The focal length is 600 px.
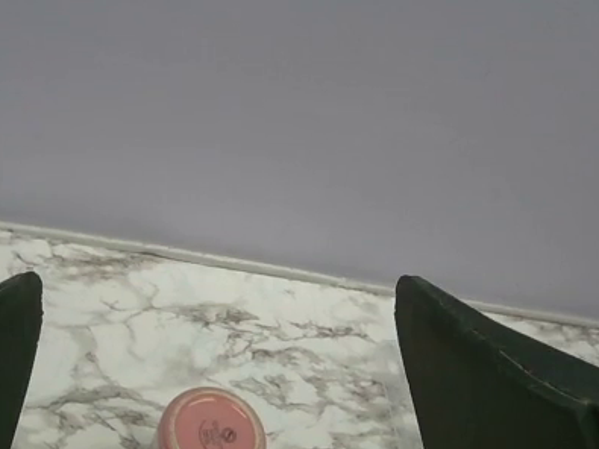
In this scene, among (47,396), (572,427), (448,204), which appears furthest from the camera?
(448,204)

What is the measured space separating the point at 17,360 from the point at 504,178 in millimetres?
688

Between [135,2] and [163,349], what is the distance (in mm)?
354

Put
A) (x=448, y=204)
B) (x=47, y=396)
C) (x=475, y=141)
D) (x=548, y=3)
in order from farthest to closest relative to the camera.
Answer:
(x=448, y=204)
(x=475, y=141)
(x=548, y=3)
(x=47, y=396)

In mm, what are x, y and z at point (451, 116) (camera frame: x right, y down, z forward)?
(165, -119, 666)

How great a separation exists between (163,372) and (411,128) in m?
0.377

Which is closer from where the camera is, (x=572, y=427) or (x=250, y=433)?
(x=572, y=427)

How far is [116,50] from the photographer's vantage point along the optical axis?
561mm

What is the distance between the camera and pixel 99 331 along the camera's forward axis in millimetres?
619

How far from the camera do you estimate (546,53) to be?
0.629m

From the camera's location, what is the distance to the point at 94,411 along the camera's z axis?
0.554 meters

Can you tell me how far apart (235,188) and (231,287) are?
126 mm

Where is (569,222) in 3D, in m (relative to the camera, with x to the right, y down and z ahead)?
(0.349, -0.003, 0.805)

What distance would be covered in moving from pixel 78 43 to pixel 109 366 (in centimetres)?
32.3

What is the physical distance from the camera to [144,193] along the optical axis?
26.87 inches

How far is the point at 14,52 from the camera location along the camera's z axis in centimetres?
54.6

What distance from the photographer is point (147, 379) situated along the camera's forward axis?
599 mm

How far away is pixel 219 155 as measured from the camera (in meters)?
0.661

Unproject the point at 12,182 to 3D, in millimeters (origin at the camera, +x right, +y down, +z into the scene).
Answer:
(-326, -47, 647)

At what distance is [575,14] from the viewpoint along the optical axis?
23.74 inches

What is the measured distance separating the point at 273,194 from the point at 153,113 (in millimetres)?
176

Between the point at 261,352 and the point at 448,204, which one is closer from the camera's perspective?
the point at 261,352
